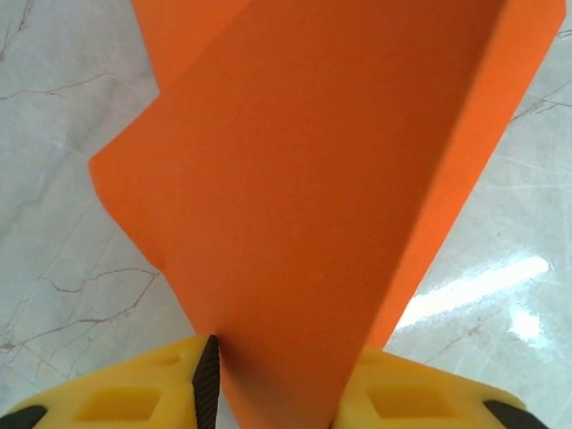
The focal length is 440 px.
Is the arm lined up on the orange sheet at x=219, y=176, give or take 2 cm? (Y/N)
N.

